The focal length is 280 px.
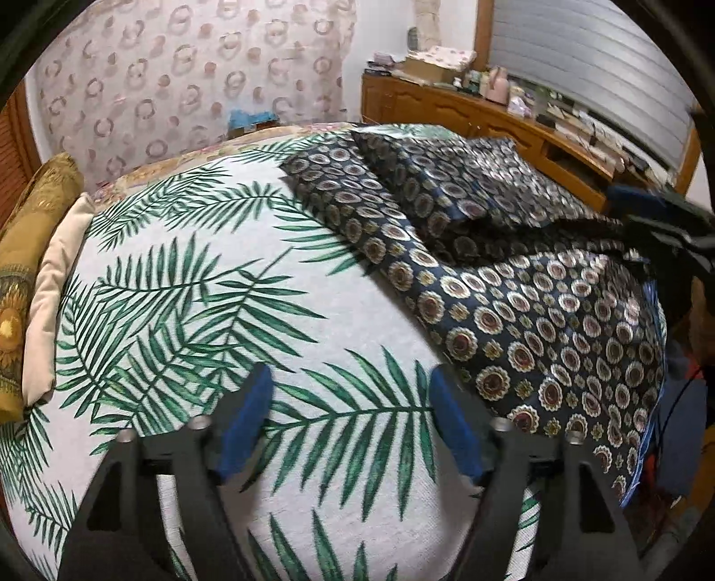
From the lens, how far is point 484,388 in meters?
0.108

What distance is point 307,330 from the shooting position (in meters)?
0.139

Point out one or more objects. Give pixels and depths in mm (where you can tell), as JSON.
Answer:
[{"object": "cream pillow", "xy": [53, 286]}, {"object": "palm-leaf bed cover", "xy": [214, 313], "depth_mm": 142}]

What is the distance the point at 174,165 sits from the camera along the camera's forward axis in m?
0.936

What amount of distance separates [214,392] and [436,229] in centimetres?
15.4

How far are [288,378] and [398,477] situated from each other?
0.066 metres

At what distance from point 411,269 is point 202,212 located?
18.1cm

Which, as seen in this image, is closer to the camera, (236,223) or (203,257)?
(203,257)

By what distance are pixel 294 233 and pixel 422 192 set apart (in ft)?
0.304

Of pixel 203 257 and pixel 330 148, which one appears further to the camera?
pixel 330 148

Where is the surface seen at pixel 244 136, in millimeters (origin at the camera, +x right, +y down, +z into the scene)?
(-511, -781, 1097)

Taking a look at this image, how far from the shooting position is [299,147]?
29.5 centimetres

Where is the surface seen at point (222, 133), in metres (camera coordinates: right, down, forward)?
(-0.882, -1.142, 1.507)

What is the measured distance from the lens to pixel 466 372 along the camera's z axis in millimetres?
116

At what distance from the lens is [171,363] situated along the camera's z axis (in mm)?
120

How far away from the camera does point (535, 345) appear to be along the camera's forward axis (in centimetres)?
11.6

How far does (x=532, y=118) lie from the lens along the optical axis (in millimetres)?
980

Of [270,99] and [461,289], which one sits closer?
[461,289]
